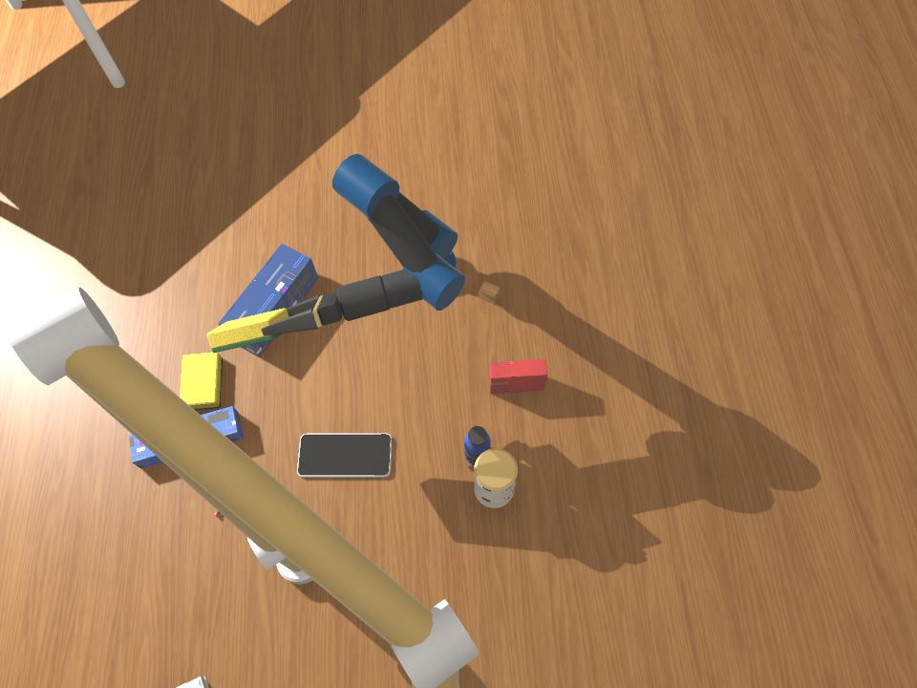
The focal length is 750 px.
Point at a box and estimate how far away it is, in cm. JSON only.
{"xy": [518, 376], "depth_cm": 124.8}
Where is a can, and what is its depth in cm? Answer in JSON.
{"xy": [495, 478], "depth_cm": 112.3}
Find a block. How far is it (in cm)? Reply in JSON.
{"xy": [489, 292], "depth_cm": 136.7}
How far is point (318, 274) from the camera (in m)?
1.421
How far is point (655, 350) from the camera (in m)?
1.341
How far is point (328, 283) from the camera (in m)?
1.413
